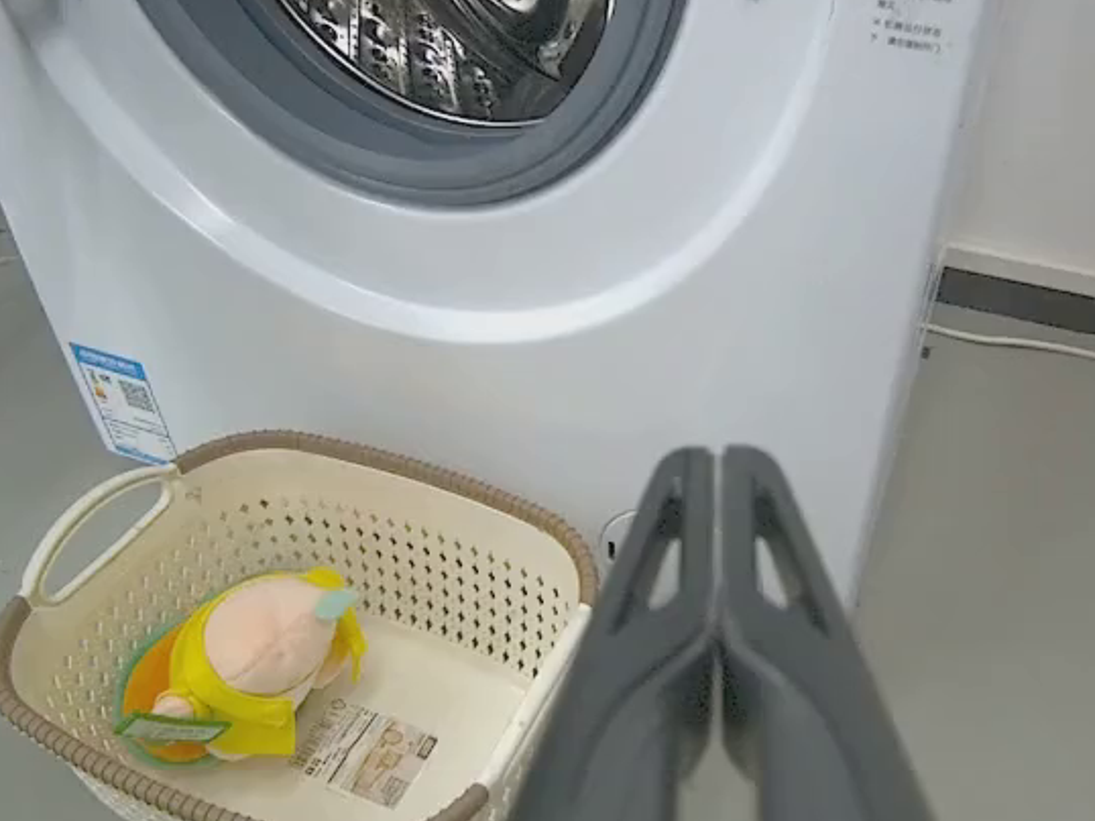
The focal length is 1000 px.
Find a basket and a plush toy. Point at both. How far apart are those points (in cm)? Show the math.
Basket: at (285, 502), depth ≈ 67.6 cm
Plush toy: at (267, 638), depth ≈ 55.2 cm
Gap across the image ≈ 7.7 cm
Depth gap = 67.6 - 55.2 = 12.4 cm
Straight-line distance = √(gap across the image² + depth gap²) = √(7.7² + 12.4²) = 14.6 cm
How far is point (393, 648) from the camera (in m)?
0.70
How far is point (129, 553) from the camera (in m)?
0.60
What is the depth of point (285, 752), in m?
0.58
